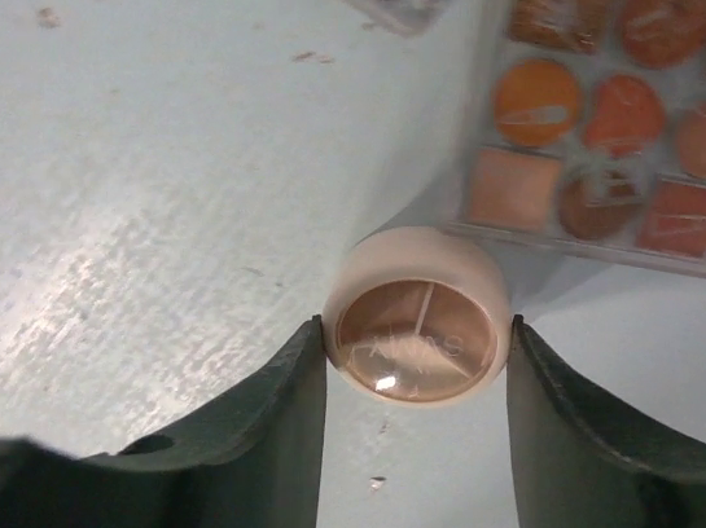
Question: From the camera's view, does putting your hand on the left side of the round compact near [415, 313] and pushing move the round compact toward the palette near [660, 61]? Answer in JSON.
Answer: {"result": "yes"}

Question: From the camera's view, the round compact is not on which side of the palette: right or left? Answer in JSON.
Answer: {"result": "right"}

